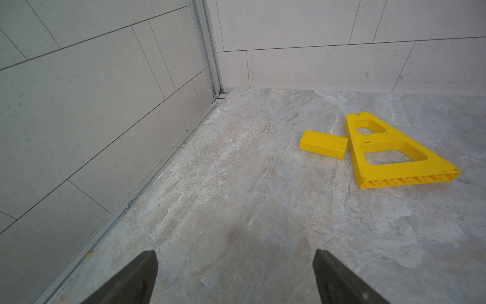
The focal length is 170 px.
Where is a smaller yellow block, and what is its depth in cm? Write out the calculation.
Location: (328, 145)
Edges: (321, 154), (325, 133)
Size in the image = sqrt((325 - 321)**2 + (154 - 133)**2) = 21 px
Physical size ~ 3.0 cm
Depth = focal length * physical size / size in the image = 170 * 3.0 / 21 = 24.3 cm
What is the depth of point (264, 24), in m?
0.361
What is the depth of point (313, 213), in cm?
18.9
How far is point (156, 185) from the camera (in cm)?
25.8
